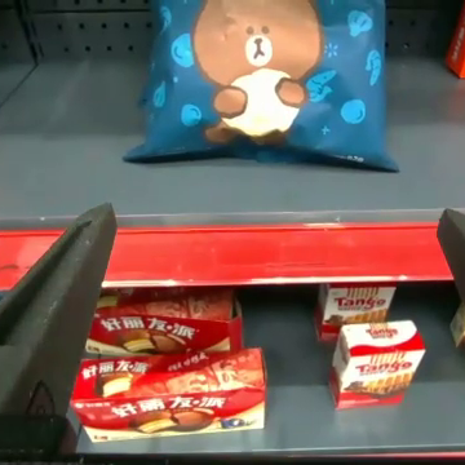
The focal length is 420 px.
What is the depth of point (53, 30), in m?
0.476
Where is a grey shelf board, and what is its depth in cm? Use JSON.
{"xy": [40, 167], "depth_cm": 32.9}
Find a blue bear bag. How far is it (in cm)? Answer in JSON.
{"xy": [265, 92], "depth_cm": 30.0}
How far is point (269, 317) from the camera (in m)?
0.709
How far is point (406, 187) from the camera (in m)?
0.302
